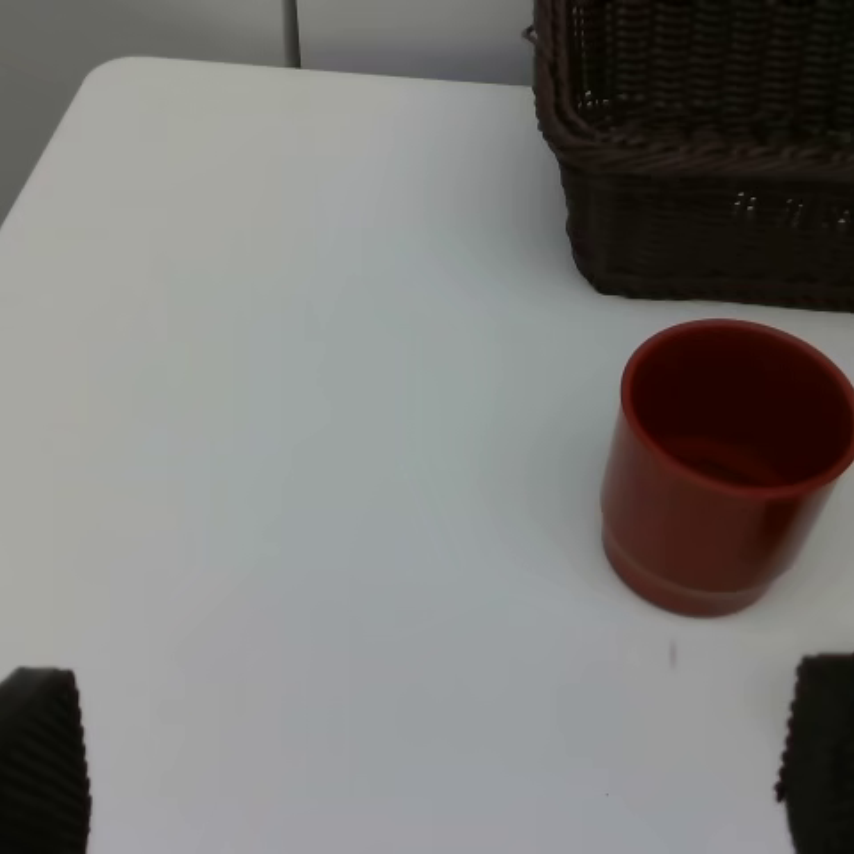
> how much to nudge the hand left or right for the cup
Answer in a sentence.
Compared with the fingertips, the cup sits off to the side by 130 mm to the right.
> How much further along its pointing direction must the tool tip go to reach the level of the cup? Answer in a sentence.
Ignoring sideways offset, the cup is ahead of the fingertips along the approach axis by 287 mm.
